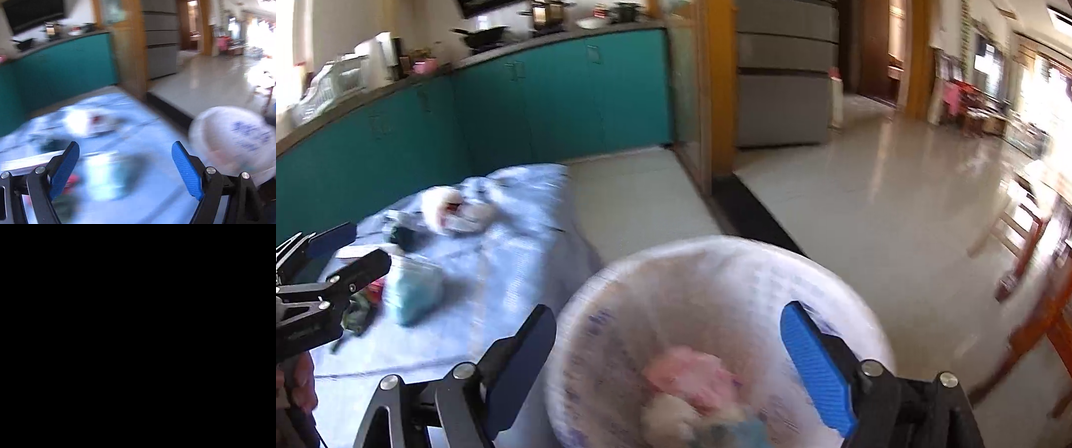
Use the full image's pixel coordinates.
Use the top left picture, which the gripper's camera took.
- the blue tablecloth near column 152, row 207 → the spot at pixel column 86, row 64 length (inches): 64.1
- the spot at pixel column 153, row 33 depth (inches): 61.8
- the spot at pixel column 22, row 85 to the spot at pixel column 18, row 57 dist (inches): 13.4
- estimated depth of the blue tablecloth near column 152, row 207 (inches): 6.1
- depth to the spot at pixel column 189, row 194 (inches): 6.5
- viewer distance to the spot at pixel column 22, row 85 (inches): 43.9
- the spot at pixel column 189, row 194 to the spot at pixel column 24, row 82 dist (inches): 68.5
- dist the spot at pixel column 96, row 86 to the spot at pixel column 153, row 33 (inches): 41.1
